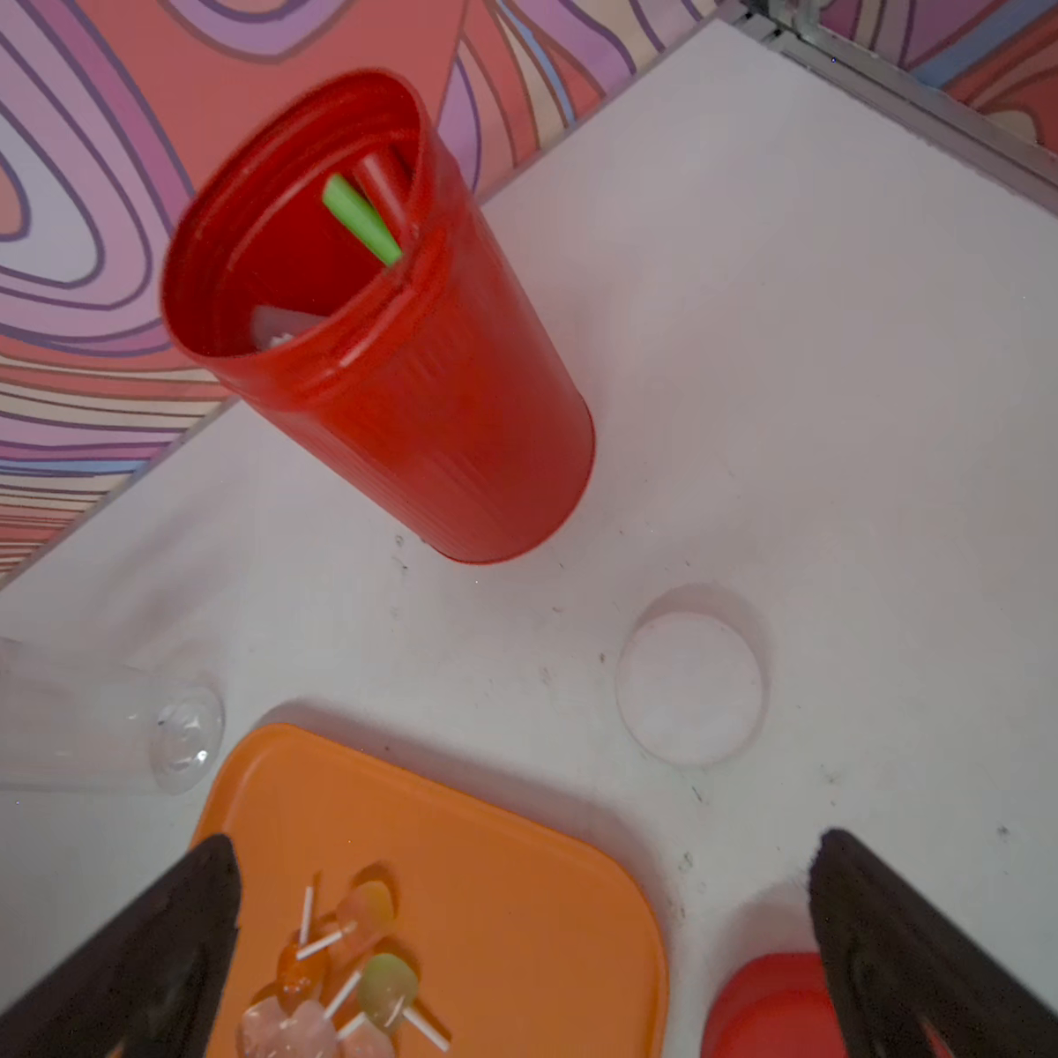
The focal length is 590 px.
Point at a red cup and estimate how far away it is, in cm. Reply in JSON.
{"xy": [427, 391], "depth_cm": 19.2}
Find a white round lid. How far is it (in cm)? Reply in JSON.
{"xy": [691, 681], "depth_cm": 22.3}
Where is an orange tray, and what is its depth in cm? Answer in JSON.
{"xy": [526, 935], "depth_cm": 22.2}
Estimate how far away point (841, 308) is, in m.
0.27
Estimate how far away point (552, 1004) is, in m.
0.21
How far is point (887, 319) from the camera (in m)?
0.26
